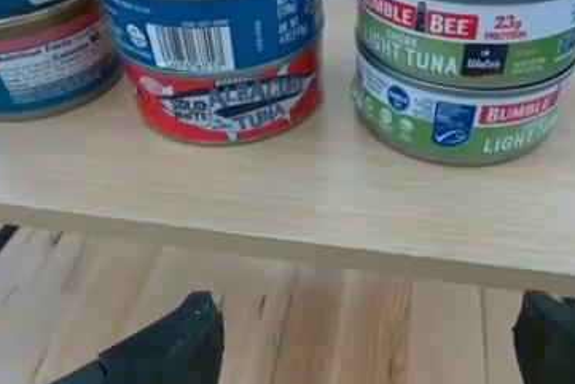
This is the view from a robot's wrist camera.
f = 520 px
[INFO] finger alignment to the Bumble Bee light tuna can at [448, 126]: Right: 39 mm, up: 25 mm.
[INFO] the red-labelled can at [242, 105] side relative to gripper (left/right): Left.
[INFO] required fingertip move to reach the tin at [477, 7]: Right: 40 mm, up: 66 mm, forward: 83 mm.
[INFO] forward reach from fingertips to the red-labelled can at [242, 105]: 121 mm.
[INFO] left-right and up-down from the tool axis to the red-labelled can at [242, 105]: Left: 42 mm, up: 31 mm.
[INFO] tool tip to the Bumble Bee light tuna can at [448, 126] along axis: 104 mm.
